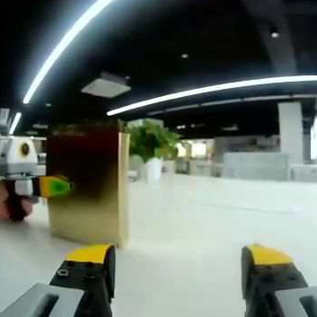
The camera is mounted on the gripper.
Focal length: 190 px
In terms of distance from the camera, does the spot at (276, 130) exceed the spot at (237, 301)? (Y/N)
Y.

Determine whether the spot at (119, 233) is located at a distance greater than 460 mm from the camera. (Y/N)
N.

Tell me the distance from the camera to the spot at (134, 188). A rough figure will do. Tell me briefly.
Roughly 733 mm.

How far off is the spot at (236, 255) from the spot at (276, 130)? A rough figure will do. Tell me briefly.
They're about 5503 mm apart.

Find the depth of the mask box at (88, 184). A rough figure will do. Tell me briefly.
Depth: 240 mm.

